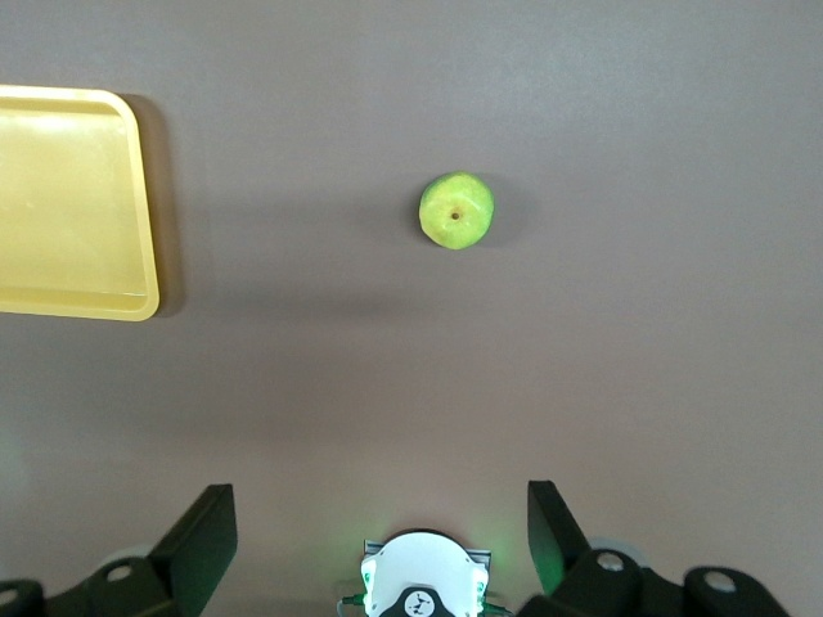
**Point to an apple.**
(455, 210)

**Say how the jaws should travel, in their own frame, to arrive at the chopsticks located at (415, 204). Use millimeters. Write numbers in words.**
not visible

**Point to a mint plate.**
not in frame

